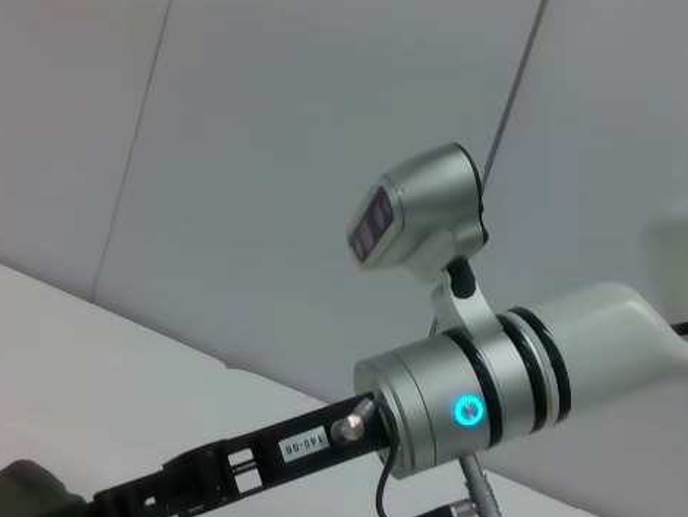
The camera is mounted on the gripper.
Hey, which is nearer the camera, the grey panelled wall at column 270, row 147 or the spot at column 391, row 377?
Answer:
spot at column 391, row 377
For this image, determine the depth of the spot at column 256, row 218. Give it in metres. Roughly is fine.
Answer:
0.89
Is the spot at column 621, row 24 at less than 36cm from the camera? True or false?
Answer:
false
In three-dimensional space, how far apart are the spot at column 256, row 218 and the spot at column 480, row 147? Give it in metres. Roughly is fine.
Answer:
0.23
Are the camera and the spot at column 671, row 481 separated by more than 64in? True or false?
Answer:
false
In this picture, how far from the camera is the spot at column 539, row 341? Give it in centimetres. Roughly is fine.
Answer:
39
